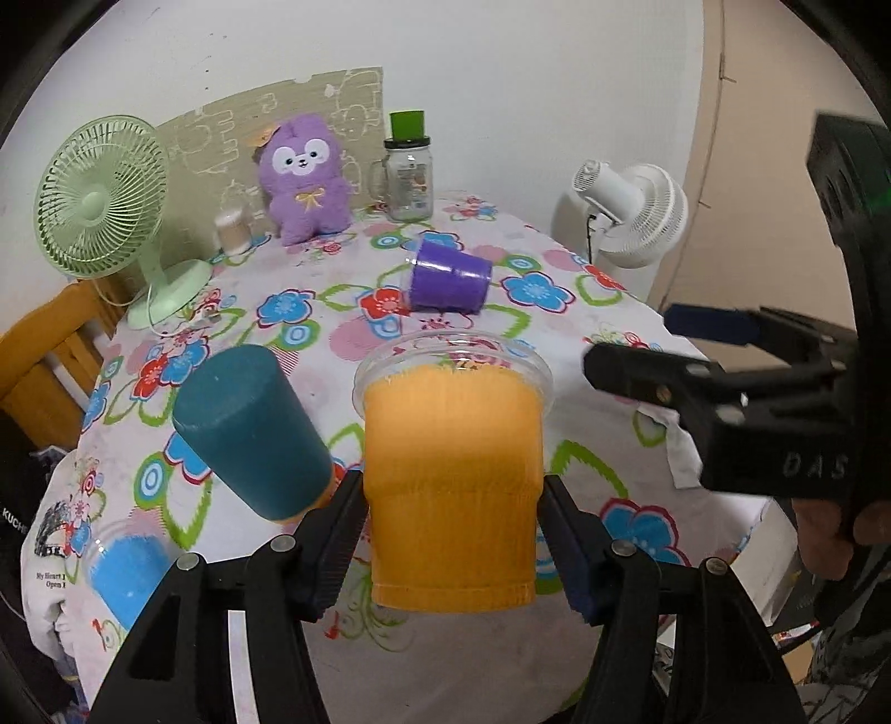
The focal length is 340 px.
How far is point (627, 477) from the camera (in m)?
0.21
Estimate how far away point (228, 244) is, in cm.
45.3
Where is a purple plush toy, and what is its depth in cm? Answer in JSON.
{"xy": [301, 177], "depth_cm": 40.5}
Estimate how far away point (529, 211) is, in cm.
75.1
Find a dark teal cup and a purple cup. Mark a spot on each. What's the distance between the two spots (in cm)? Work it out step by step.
Dark teal cup: at (239, 413), depth ~ 12.7 cm
Purple cup: at (450, 280), depth ~ 29.8 cm
Difference in the image plane ~ 14.1 cm
Depth difference = 29.8 - 12.7 = 17.1 cm
Total distance = sqrt(difference in the image plane**2 + depth difference**2) = sqrt(14.1**2 + 17.1**2) = 22.2 cm
